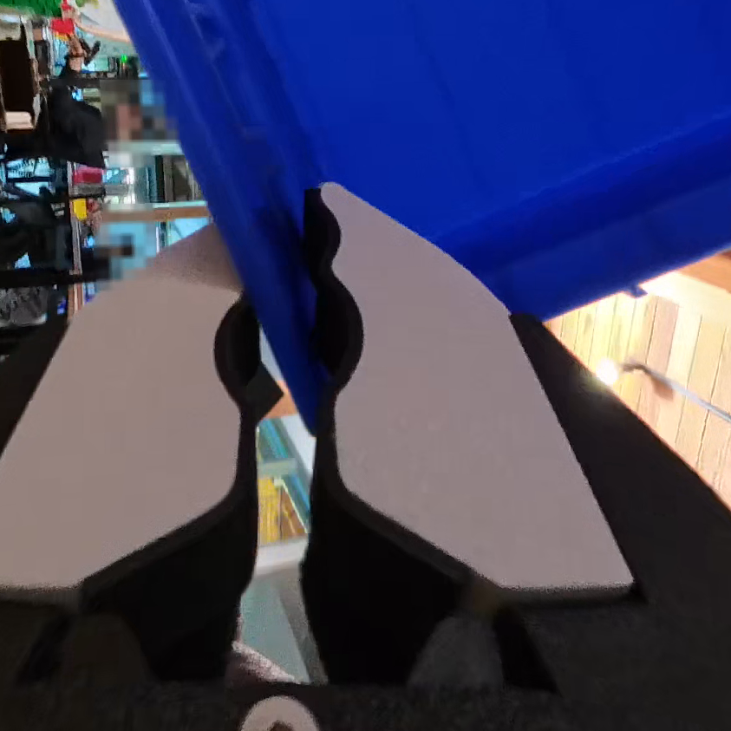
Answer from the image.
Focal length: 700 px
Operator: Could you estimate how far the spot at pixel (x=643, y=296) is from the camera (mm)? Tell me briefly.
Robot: The spot at pixel (x=643, y=296) is at a depth of 3573mm.
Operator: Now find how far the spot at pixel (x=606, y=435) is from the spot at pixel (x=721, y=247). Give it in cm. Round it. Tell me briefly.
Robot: The 3D distance between the spot at pixel (x=721, y=247) and the spot at pixel (x=606, y=435) comes to 9cm.
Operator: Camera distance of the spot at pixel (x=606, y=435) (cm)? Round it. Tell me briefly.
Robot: The distance from the camera to the spot at pixel (x=606, y=435) is 8cm.
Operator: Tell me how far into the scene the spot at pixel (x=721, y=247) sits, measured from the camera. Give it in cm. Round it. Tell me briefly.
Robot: The camera is separated from the spot at pixel (x=721, y=247) by 15cm.
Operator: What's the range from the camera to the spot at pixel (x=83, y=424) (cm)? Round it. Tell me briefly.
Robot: The distance between the lens and the spot at pixel (x=83, y=424) is 8cm.
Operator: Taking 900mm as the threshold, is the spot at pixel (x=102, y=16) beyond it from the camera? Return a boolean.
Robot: True
